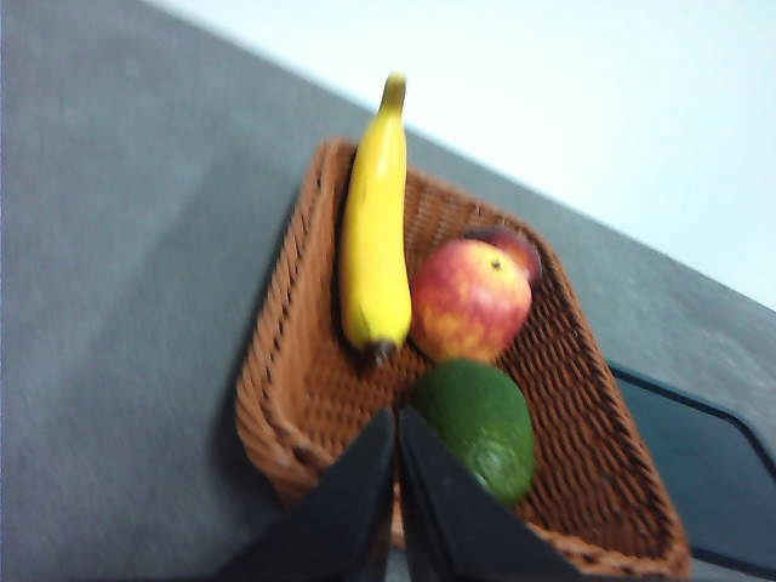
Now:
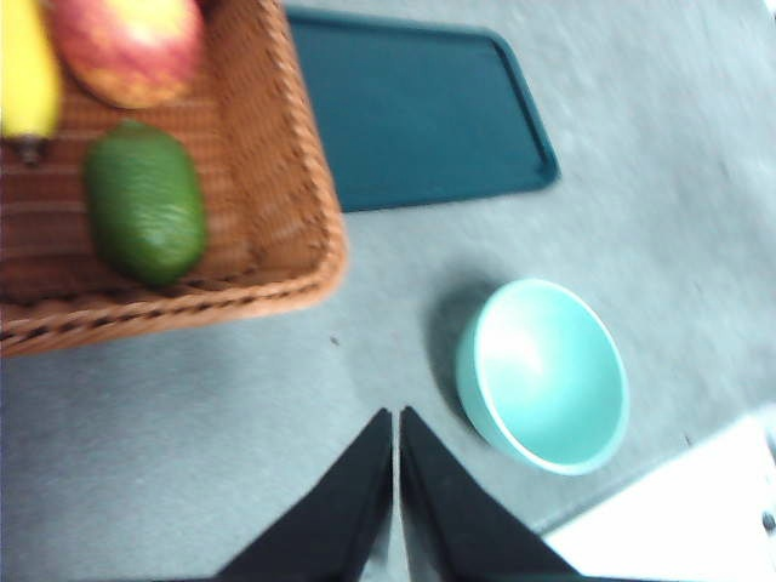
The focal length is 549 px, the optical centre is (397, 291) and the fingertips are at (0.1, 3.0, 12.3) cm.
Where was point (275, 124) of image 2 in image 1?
[584, 404]
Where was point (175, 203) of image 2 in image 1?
[514, 438]
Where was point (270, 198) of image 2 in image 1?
[572, 475]
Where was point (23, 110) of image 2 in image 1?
[389, 318]
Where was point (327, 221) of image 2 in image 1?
[667, 508]
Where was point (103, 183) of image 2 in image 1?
[451, 391]
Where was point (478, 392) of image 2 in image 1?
out of view
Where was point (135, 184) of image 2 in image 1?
[484, 399]
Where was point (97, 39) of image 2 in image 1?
[457, 287]
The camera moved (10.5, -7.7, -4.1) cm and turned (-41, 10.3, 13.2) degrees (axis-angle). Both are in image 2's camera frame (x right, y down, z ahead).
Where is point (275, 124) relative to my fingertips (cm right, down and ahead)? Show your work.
In image 1: (584, 404)
Lens distortion: small
Without the rotation = (584, 404) rotated by (41, -10.3, -13.2) degrees = (467, -53)
Parallax in x = 467 − 275 = 192 px
Pixels from centre = 467 − 397 = 70 px
Depth = (focal length × move right − pixels from centre × move ahead) / parallax = (549 × 10.5 − 70 × (-4.1)) / 192 = (5764.5 − (-287)) / 192 = 6051.5 / 192 = 31.5 cm
Right of the camera = (x − centre x) × depth / focal length = (275 − 397) × 31.5 / 549 = -7.0 cm
Down from the camera = (y − centre y) × depth / focal length = (124 − 291) × 31.5 / 549 = -9.6 cm
Offset = (right, down, depth) − fingertips = (-7.0, -9.6, 31.5) − (0.1, 3.0, 12.3) = (-7.1, -12.6, 19.2) cm
If I closed now, would that point be between the fingertips? no
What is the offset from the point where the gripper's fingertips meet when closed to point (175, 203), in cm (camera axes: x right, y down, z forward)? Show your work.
In image 1: (514, 438)
Lens distortion: small
Without the rotation = (514, 438) rotated by (41, -10.3, -13.2) degrees = (399, 5)
Parallax in x = 399 − 175 = 224 px
Pixels from centre = 399 − 397 = 2 px
Depth = (focal length × move right − pixels from centre × move ahead) / parallax = (549 × 10.5 − 2 × (-4.1)) / 224 = (5764.5 − (-8.2)) / 224 = 5772.7 / 224 = 25.8 cm
Right of the camera = (x − centre x) × depth / focal length = (175 − 397) × 25.8 / 549 = -10.4 cm
Down from the camera = (y − centre y) × depth / focal length = (203 − 291) × 25.8 / 549 = -4.1 cm
Offset = (right, down, depth) − fingertips = (-10.4, -4.1, 25.8) − (0.1, 3.0, 12.3) = (-10.5, -7.1, 13.5) cm
If I closed now, would that point be between the fingertips? no
